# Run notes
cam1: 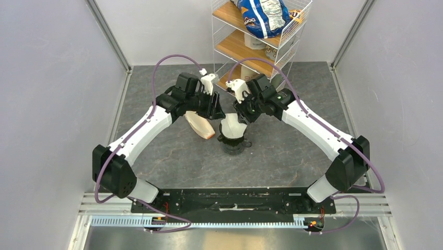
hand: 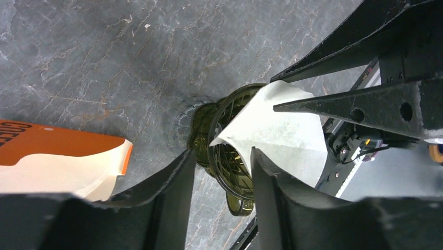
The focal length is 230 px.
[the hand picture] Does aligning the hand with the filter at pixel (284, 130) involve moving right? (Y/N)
Y
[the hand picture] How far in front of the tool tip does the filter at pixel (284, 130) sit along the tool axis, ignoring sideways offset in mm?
39 millimeters
